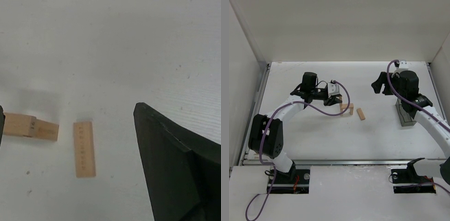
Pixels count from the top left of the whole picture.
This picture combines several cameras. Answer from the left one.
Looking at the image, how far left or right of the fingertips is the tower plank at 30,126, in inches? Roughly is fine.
2 inches left.
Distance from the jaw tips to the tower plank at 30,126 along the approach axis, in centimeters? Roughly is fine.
8 centimeters in the pointing direction.
